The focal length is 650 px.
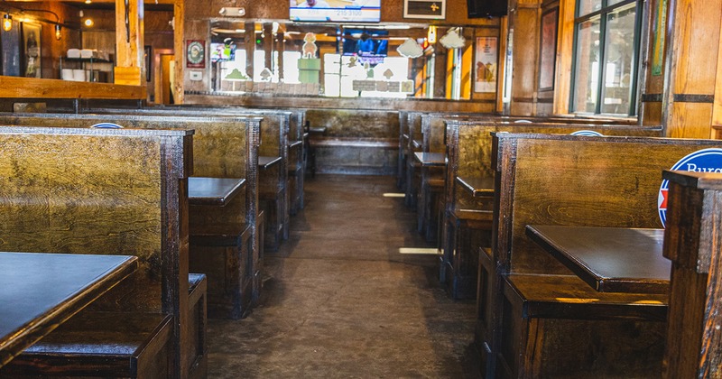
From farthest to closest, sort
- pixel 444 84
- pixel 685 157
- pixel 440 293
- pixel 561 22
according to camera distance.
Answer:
pixel 444 84 → pixel 561 22 → pixel 440 293 → pixel 685 157

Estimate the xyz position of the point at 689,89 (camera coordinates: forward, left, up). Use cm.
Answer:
(402, -204, 62)

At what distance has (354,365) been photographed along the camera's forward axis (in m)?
2.92

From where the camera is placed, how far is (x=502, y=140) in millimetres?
2518

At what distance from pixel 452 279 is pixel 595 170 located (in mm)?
1646

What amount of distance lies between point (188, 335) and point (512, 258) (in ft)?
4.24

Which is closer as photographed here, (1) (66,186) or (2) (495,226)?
(1) (66,186)

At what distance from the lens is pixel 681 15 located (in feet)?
12.8

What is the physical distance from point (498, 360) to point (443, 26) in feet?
30.6

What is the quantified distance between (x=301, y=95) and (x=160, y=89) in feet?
21.8

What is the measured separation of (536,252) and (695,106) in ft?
6.97

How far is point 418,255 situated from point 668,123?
2.02 metres

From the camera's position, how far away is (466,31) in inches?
444

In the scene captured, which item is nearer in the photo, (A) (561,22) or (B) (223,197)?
(B) (223,197)

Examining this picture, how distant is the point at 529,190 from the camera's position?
101 inches

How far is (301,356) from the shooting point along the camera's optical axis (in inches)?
118

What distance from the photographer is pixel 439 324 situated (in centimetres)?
350

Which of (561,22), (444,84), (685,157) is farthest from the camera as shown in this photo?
(444,84)

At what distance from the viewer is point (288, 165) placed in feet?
20.1

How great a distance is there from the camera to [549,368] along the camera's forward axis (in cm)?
241

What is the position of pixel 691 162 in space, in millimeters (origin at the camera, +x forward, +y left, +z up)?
(2488, -1269, 102)

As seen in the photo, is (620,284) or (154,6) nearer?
(620,284)

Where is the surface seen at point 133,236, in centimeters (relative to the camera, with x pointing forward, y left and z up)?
(210, 74, -15)
